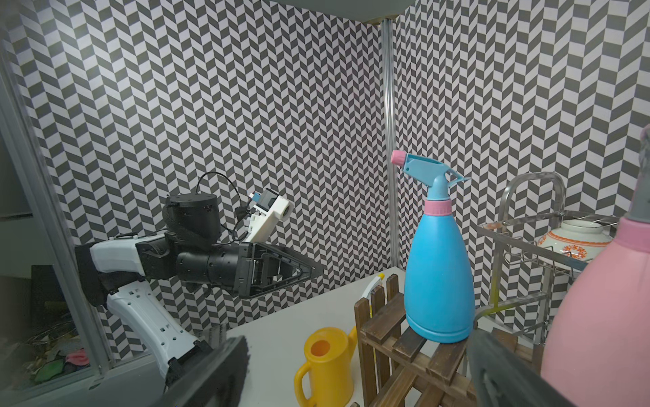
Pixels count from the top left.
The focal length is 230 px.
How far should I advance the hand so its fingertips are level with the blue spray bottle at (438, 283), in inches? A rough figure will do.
5 in.
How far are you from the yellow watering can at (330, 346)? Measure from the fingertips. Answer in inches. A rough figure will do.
17 in.
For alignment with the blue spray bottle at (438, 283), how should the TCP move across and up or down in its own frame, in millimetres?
Right 101 mm, down 83 mm.
